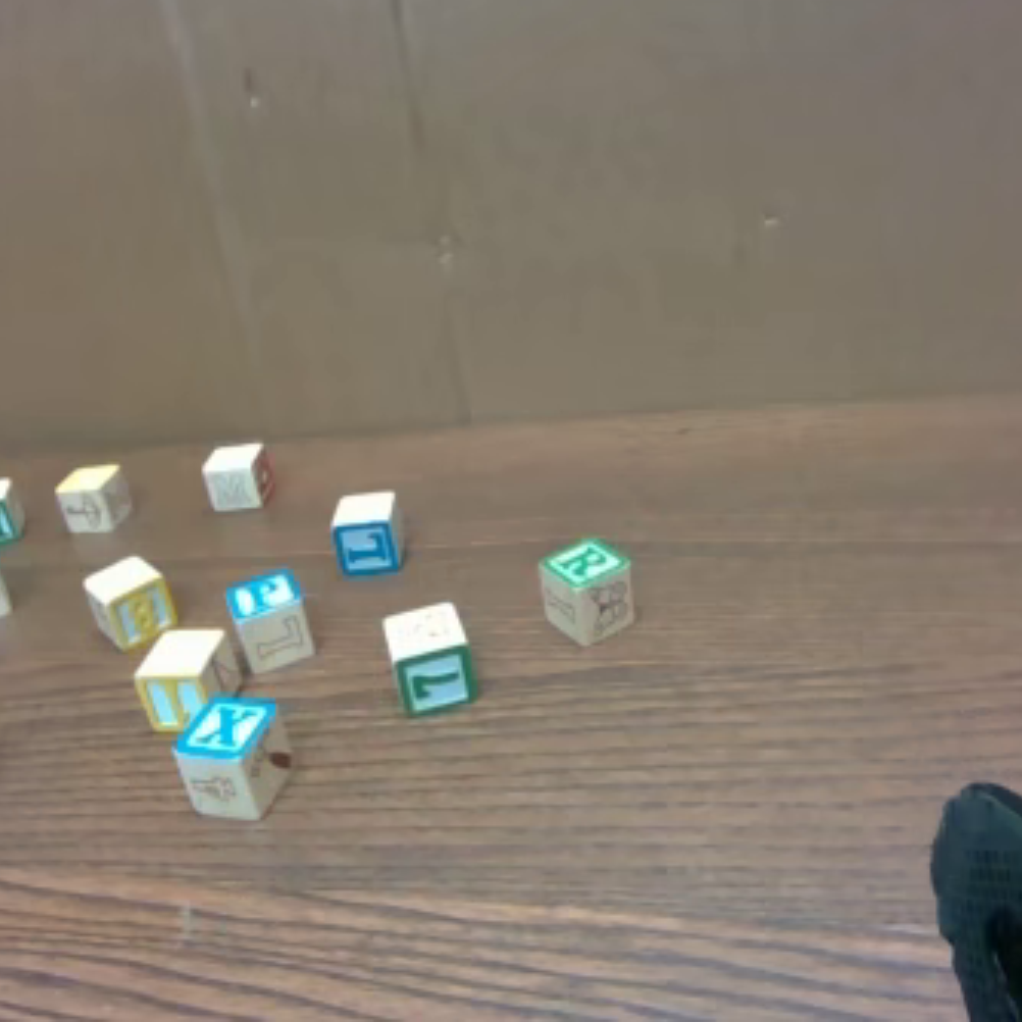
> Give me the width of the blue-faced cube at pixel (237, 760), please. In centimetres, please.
4.2 cm
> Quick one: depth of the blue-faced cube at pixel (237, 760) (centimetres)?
34.6 cm
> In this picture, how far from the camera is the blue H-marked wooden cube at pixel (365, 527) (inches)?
19.2 in
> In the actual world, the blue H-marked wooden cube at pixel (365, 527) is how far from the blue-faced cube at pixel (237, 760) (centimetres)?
16.2 cm
